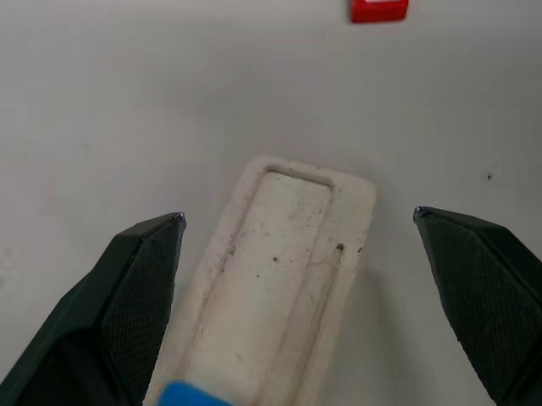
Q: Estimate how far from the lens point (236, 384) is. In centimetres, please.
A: 11 centimetres
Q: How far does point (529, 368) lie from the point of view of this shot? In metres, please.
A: 0.06 metres
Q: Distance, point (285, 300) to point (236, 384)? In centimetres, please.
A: 3 centimetres
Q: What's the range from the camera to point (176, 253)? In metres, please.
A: 0.09 metres
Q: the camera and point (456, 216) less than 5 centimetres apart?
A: Nope
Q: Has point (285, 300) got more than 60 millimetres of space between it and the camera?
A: Yep
